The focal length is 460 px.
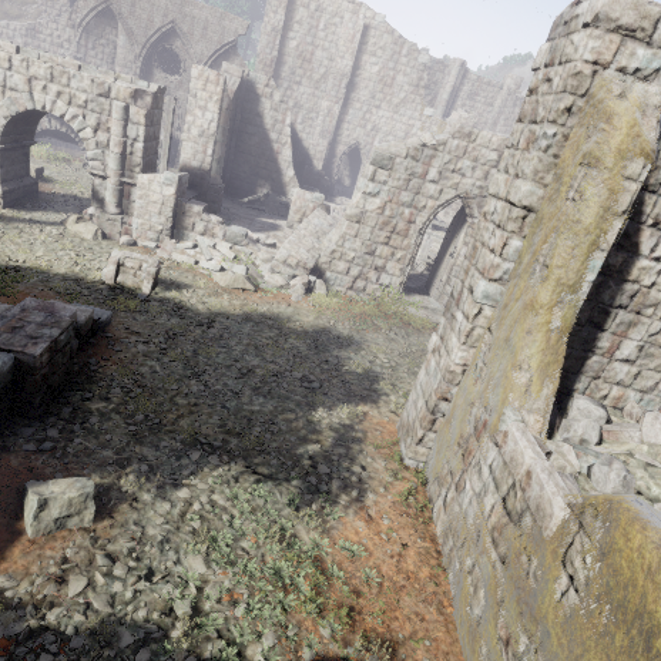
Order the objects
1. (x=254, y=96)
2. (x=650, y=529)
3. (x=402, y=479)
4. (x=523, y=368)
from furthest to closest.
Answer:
(x=254, y=96), (x=402, y=479), (x=523, y=368), (x=650, y=529)

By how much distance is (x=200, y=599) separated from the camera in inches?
196

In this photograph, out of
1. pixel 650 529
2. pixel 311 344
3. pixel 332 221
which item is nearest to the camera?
pixel 650 529

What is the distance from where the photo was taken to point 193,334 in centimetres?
1077

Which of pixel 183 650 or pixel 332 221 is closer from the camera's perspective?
pixel 183 650

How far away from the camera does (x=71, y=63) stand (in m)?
13.8

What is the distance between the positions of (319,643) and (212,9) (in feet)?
117

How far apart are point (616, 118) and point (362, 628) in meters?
6.60

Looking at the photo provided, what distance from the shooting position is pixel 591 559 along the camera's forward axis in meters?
3.82

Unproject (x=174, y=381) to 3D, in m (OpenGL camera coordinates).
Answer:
(-3.08, -1.00, -8.77)

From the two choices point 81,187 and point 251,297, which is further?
point 81,187

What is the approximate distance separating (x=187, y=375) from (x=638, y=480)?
24.9 feet

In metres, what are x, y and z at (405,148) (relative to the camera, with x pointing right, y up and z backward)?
(2.35, 5.80, -14.96)

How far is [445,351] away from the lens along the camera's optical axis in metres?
7.94

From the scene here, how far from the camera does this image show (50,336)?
6836mm

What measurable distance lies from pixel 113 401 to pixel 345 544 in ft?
15.1

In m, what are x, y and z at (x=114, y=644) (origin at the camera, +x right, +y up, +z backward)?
(-2.15, -3.12, -4.32)

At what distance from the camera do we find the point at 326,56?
3120cm

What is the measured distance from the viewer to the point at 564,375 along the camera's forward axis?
25.9 ft

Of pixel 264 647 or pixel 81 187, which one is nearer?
pixel 264 647

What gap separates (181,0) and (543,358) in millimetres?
34013

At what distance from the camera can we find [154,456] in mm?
6788

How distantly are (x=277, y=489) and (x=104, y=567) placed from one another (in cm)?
258
